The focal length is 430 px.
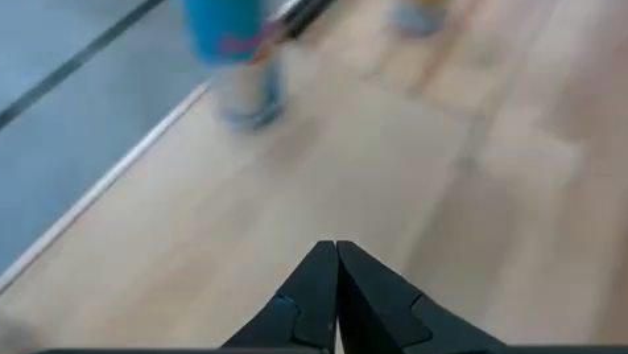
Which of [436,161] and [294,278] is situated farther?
[436,161]

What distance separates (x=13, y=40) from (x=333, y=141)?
2055mm

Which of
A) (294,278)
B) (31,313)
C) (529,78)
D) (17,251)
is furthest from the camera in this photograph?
(17,251)

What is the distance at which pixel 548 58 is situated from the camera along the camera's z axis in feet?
1.372

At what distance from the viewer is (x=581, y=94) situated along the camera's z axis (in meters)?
0.392

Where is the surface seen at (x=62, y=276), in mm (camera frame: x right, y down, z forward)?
(-155, 61, 254)

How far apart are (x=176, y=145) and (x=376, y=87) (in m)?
0.159

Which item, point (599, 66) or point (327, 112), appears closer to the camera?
point (327, 112)

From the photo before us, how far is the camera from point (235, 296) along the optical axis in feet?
0.815

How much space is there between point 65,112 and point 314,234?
1.609m

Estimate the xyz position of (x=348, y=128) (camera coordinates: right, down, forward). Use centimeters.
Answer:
(2.5, -3.5, 31.7)

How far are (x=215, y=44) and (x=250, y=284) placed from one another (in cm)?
14.3

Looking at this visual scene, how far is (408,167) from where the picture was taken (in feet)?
0.976

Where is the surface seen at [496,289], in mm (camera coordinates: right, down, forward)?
(125, 77, 294)

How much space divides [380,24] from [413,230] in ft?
0.863

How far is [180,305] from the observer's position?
0.804 ft

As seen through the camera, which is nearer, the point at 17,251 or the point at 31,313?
the point at 31,313

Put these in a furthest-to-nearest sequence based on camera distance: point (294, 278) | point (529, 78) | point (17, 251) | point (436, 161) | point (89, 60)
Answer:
point (89, 60), point (17, 251), point (529, 78), point (436, 161), point (294, 278)

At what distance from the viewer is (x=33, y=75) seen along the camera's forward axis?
1.671m

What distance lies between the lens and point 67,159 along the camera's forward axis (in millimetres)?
1440

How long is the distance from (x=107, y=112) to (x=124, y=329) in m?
1.507

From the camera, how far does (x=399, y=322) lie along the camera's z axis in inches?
2.54

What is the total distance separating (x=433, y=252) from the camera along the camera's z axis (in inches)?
12.16
